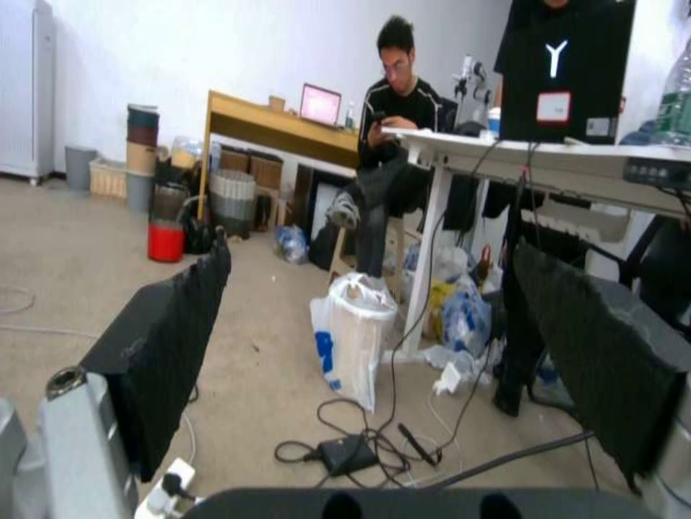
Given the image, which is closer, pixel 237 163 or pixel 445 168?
pixel 445 168

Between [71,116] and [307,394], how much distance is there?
3096 mm

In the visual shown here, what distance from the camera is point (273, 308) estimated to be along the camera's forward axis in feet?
5.769

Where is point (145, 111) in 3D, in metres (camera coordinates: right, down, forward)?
(-1.531, -0.852, 2.640)

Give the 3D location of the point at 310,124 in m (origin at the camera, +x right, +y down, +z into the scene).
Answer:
(-0.274, -0.769, 2.628)

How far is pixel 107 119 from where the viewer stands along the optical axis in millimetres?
3058

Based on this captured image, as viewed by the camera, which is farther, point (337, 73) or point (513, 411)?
point (337, 73)

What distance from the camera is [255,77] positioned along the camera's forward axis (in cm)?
336.2

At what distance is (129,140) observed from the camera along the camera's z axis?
2.650m

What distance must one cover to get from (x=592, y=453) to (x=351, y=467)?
1.004 m

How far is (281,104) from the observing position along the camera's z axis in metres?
2.738

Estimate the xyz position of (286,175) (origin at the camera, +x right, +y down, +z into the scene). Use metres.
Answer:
(-0.607, -0.644, 3.528)

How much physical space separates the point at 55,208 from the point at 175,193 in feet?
2.788

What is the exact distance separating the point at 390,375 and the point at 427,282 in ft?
1.173

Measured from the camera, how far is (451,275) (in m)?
2.400

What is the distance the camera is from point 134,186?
266.1 cm

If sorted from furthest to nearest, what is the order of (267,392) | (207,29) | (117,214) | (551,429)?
(207,29) > (117,214) > (551,429) > (267,392)

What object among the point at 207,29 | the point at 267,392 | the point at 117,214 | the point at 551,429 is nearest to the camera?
the point at 267,392

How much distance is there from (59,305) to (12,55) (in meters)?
2.099

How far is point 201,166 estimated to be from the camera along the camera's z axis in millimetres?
2601

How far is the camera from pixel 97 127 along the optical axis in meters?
3.047

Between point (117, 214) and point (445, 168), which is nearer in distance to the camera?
point (445, 168)

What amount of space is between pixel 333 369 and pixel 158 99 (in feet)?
9.412
